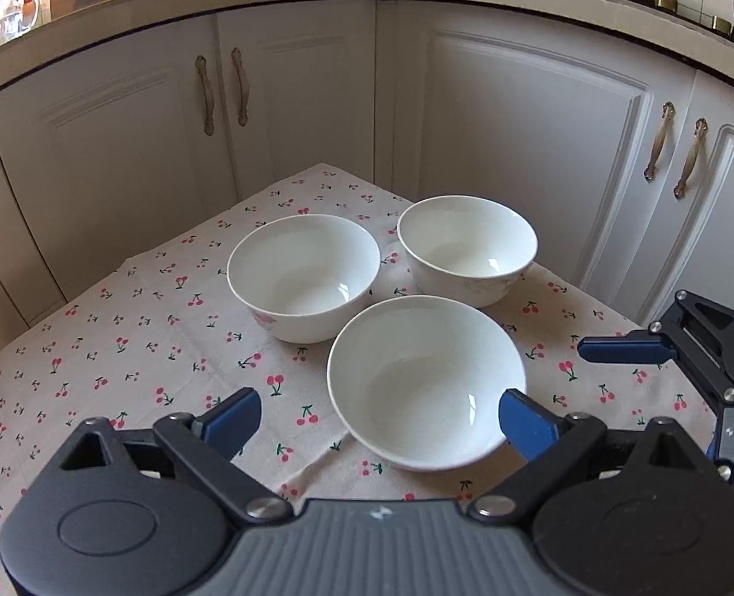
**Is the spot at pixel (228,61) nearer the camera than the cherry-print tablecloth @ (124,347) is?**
no

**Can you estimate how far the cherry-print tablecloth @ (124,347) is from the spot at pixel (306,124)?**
59.1 cm

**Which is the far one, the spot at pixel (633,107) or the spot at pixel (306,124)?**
the spot at pixel (306,124)

